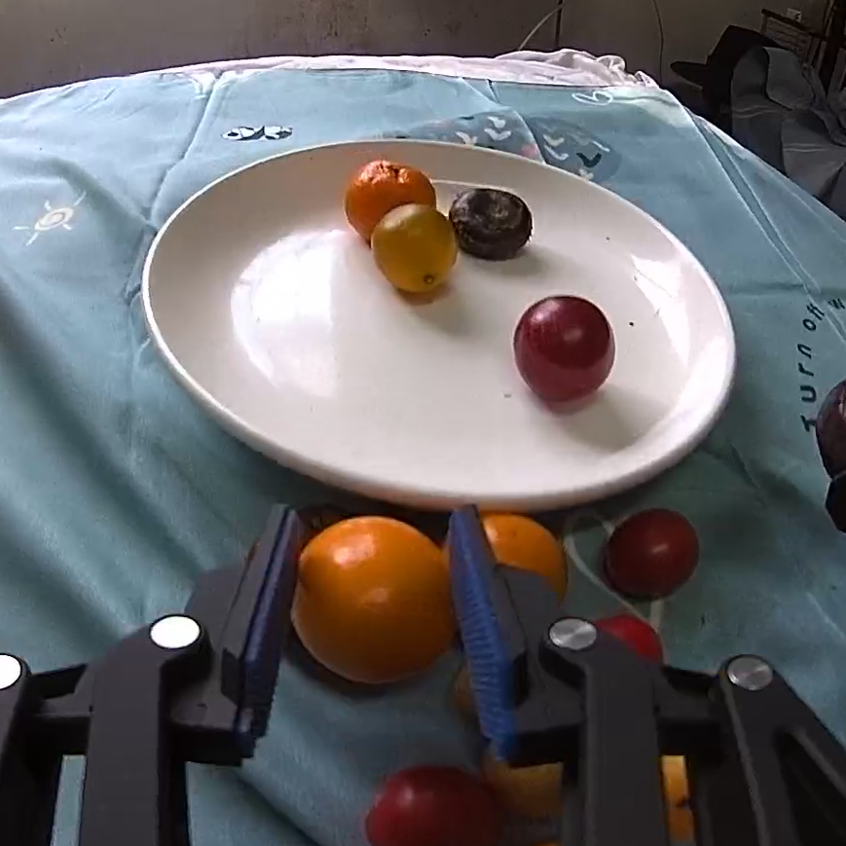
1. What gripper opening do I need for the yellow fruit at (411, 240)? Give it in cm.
3.8 cm.
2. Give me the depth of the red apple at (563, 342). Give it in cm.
20.6 cm.
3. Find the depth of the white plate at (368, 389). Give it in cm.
22.6 cm.
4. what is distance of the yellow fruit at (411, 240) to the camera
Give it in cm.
25.2 cm.
